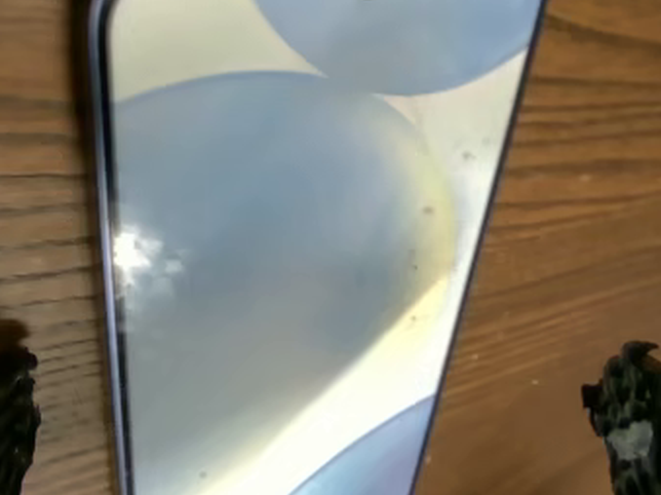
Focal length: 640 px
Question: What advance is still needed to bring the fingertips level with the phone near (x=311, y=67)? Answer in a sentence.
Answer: The approach-axis offset between the TCP and the phone near (x=311, y=67) is 0.017 m.

